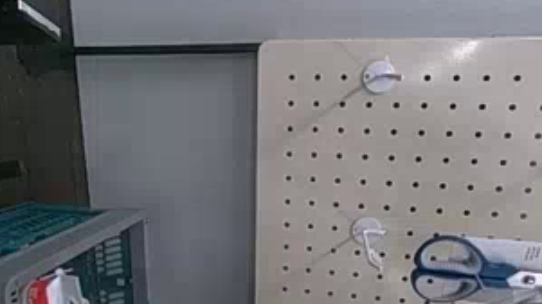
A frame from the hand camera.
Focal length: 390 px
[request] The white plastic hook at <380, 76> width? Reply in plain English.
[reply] Best guess: 1.2 inches.
